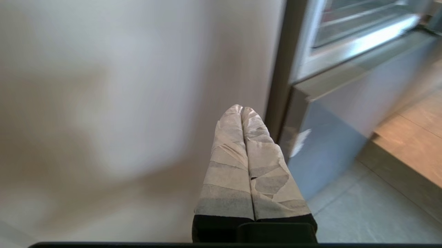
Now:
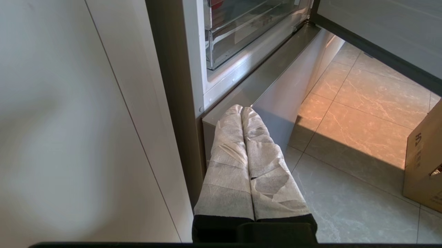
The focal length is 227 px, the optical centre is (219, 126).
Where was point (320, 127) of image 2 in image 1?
[399, 152]
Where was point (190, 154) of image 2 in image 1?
[271, 118]
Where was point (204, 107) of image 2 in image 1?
[298, 77]
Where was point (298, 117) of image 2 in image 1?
[375, 134]
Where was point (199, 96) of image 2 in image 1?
[297, 66]
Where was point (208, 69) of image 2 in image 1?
[311, 45]
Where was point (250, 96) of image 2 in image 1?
[340, 79]
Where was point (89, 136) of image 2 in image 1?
[222, 66]
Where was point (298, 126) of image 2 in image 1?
[372, 143]
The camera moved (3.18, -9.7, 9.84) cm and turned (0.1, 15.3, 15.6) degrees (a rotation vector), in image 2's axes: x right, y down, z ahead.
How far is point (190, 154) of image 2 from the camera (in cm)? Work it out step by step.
Match in image 1: (271, 118)
Lens distortion: small
Without the rotation = (271, 118) rotated by (-0.1, -15.3, -15.6) degrees = (206, 113)
Shift in y = 113 - 154 = -41 px
Pixels from centre = 113 - 126 = -13 px
Depth = (focal length × move down - pixels from centre × move ahead) / shift = (227 × (-9.7) - (-13) × 9.84) / (-41) = (-2201.9 - (-127.92)) / (-41) = -2073.98 / (-41) = 50.6 cm
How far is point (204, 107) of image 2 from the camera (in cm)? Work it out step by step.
Match in image 1: (298, 77)
Lens distortion: small
Without the rotation = (298, 77) rotated by (-0.1, -15.3, -15.6) degrees = (220, 69)
Shift in y = 69 - 107 = -38 px
Pixels from centre = 69 - 126 = -57 px
Depth = (focal length × move down - pixels from centre × move ahead) / shift = (227 × (-9.7) - (-57) × 9.84) / (-38) = (-2201.9 - (-560.88)) / (-38) = -1641.02 / (-38) = 43.2 cm
